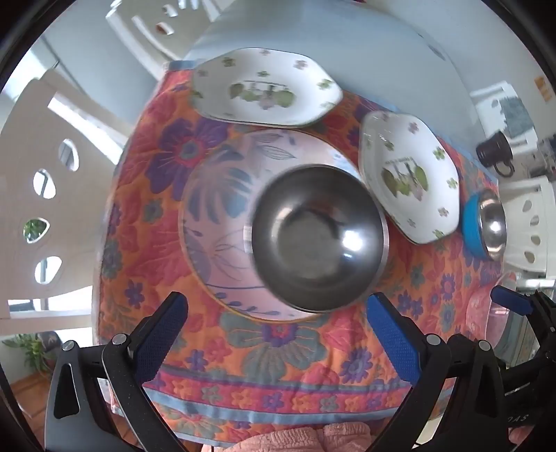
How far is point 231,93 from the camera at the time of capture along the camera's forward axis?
0.273 metres

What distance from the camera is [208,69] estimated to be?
0.855ft

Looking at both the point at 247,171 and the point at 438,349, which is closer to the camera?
the point at 438,349

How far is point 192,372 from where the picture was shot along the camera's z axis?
0.655 ft

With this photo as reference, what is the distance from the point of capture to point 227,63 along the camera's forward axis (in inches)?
10.64

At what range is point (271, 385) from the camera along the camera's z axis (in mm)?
208

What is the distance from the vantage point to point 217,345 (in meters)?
0.212

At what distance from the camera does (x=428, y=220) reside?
26.1 centimetres

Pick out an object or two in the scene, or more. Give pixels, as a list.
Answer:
- black mug (495, 153)

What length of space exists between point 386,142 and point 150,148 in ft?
1.150

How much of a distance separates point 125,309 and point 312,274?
0.751ft

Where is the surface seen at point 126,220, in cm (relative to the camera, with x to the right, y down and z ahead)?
(-18.7, -1.4, 22.0)

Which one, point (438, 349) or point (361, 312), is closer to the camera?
point (438, 349)

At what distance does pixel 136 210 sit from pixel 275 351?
0.784ft

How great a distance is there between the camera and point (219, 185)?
0.760 ft

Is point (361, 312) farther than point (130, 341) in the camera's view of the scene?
Yes

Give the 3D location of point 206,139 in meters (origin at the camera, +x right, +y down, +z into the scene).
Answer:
(-0.095, -0.127, 0.265)

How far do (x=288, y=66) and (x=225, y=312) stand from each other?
0.381m
